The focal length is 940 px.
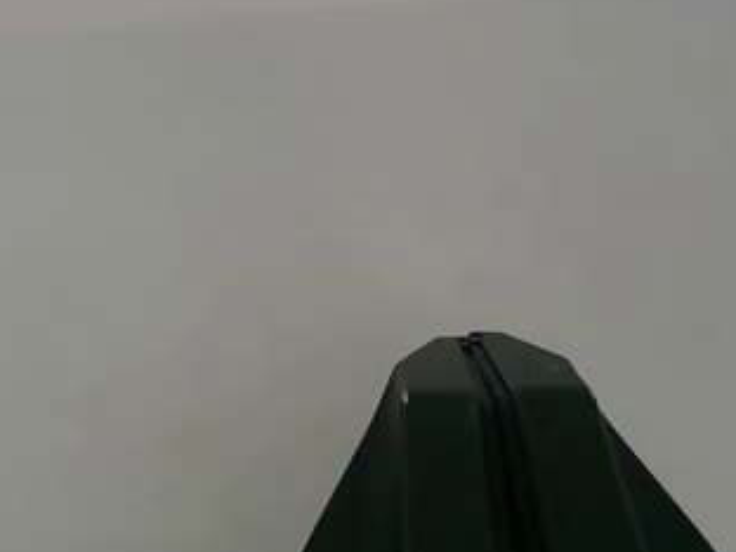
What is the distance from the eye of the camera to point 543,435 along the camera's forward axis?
2.75 inches

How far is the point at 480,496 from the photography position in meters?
0.07

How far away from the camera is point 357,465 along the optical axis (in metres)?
0.07

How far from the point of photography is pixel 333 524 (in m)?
0.07

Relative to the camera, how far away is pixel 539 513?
6.5 centimetres
